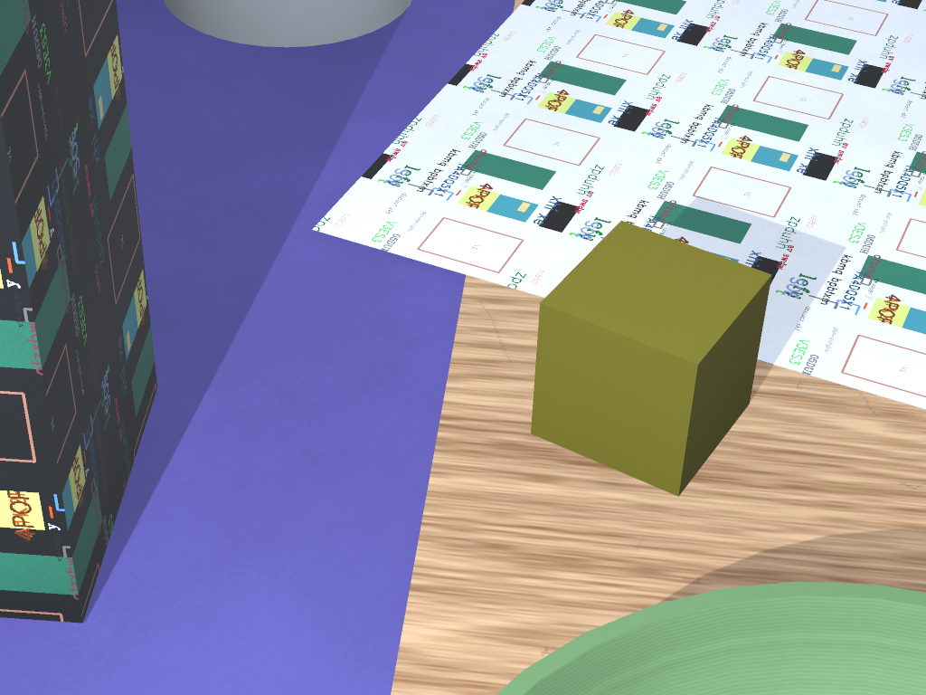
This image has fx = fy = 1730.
* **the block near (647, 355) or the spot at pixel (892, 348) farther away:** The spot at pixel (892, 348).
* **distance from camera to the spot at pixel (896, 371):** 15 in.
* **range to the spot at pixel (609, 74):** 19 in.
